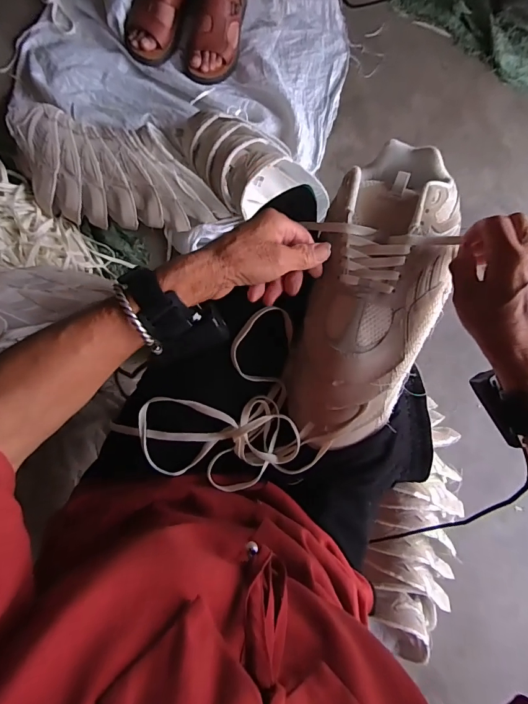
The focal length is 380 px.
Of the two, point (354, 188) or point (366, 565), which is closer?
point (354, 188)

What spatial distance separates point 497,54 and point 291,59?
2.015ft

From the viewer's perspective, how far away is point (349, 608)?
384 mm

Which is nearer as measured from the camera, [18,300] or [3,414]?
[3,414]

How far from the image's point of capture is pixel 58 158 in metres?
0.859

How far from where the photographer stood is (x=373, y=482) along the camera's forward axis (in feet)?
1.426

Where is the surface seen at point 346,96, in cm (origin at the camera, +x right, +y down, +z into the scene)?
(23.1, -72.0, 108.1)

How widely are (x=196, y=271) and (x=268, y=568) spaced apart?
23.3cm

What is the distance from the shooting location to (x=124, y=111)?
40.63 inches

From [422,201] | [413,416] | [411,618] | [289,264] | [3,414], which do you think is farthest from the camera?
[411,618]

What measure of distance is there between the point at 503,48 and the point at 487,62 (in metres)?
0.049

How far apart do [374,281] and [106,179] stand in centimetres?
73.9

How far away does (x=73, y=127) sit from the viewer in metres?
0.866

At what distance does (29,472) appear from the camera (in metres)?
0.639

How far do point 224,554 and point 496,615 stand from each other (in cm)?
97.3

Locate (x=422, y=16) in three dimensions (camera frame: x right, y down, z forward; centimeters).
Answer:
(46.8, -99.1, 113.4)

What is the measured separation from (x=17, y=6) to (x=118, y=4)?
0.384 metres

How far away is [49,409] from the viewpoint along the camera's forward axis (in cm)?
27.3

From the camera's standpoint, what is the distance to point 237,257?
0.972ft

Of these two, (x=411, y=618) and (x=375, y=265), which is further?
(x=411, y=618)

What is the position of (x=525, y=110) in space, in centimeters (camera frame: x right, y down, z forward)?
(76.4, -70.6, 112.1)

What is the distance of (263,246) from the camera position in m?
0.303

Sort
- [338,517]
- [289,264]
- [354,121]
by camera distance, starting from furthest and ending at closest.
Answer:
[354,121], [338,517], [289,264]
